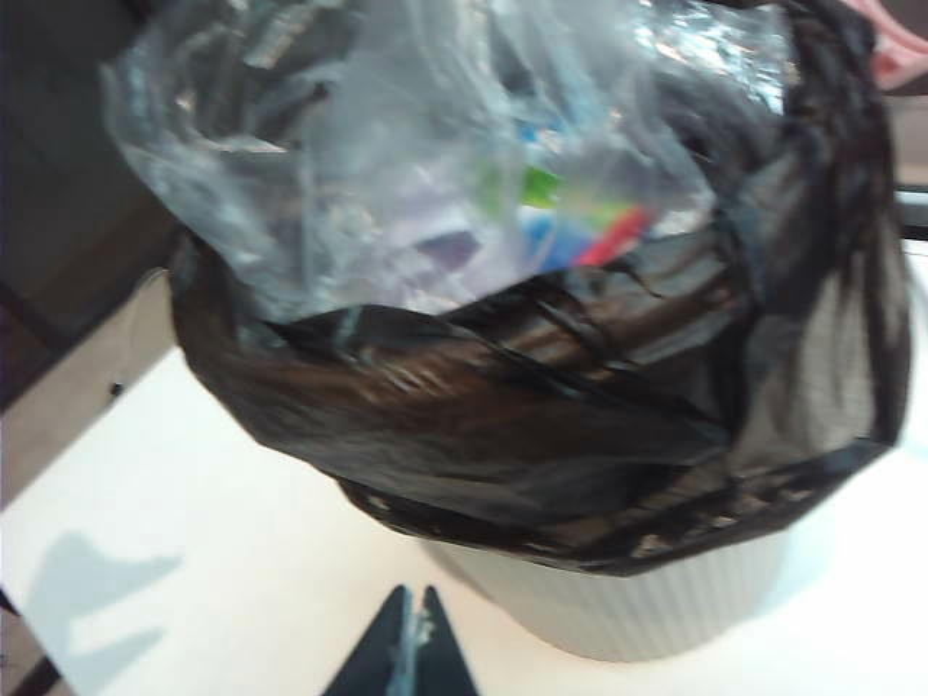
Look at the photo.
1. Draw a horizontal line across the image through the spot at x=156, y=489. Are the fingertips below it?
yes
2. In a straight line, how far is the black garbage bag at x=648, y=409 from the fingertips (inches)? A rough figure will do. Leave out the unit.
3
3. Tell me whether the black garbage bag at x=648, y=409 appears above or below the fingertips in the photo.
above
